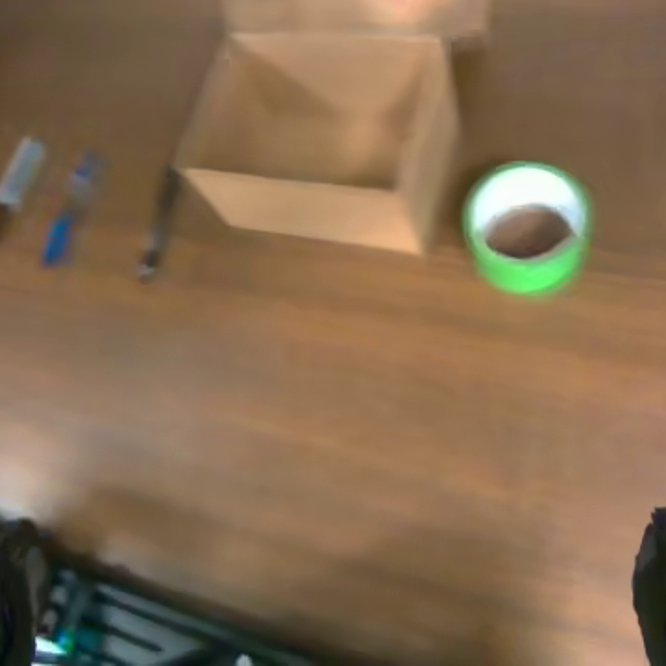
The z-distance from the camera to the green tape roll is 48.3cm.
In the left-right direction, the green tape roll is displaced from the claw by 14.8cm right.
